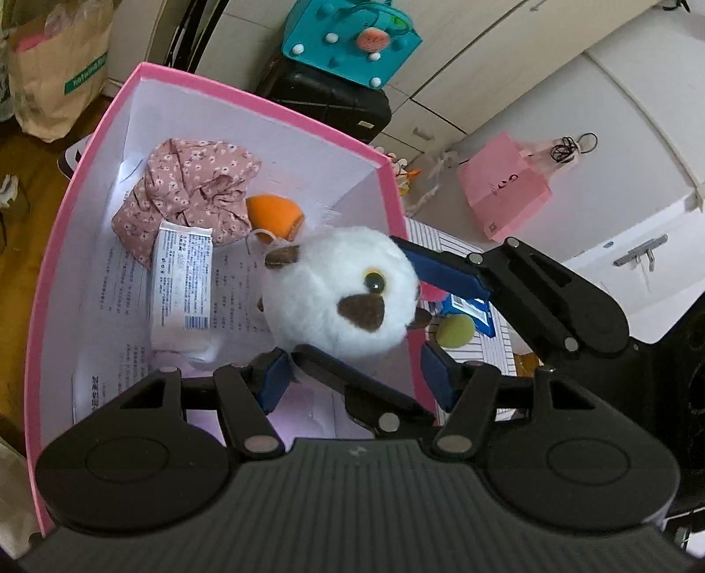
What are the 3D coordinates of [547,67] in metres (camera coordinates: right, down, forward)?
(0.693, -0.741, 0.873)

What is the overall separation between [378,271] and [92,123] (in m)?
1.196

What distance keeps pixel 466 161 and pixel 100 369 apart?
1.252 m

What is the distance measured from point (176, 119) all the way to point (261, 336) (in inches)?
6.86

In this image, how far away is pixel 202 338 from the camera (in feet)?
0.640

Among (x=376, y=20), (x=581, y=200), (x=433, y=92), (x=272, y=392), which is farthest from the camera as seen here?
(x=433, y=92)

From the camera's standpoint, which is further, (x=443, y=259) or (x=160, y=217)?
(x=160, y=217)

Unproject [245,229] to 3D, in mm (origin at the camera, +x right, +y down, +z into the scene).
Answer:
(-85, -33, 243)

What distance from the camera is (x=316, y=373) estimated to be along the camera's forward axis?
128mm

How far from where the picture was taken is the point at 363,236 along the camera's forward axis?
15.7 centimetres

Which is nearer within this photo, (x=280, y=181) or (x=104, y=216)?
(x=104, y=216)

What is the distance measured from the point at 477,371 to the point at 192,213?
0.675 feet

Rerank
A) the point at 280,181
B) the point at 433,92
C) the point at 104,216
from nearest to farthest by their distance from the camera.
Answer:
1. the point at 104,216
2. the point at 280,181
3. the point at 433,92

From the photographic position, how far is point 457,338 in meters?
0.364

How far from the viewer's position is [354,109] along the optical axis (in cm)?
77.8

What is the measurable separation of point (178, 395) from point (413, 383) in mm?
150

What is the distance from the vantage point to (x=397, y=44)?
2.140 feet

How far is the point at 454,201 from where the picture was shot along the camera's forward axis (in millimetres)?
1236

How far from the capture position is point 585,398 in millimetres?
70

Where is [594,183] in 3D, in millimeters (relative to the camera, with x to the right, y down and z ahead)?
(726, -270, 785)

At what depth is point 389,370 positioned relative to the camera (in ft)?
0.700

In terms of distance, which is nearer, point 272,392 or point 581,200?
point 272,392

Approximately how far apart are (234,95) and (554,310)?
22.6 cm
